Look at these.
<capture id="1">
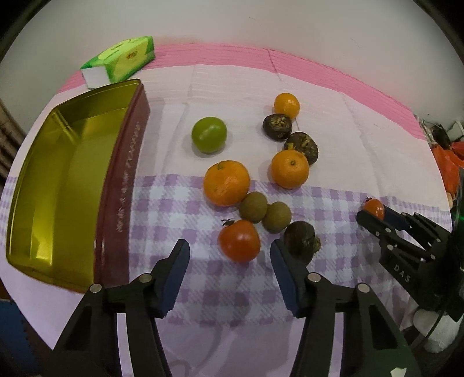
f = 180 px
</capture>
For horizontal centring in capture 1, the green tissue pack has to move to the right.
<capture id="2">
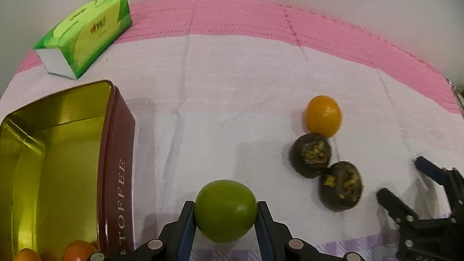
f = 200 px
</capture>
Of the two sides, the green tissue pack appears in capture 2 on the left.
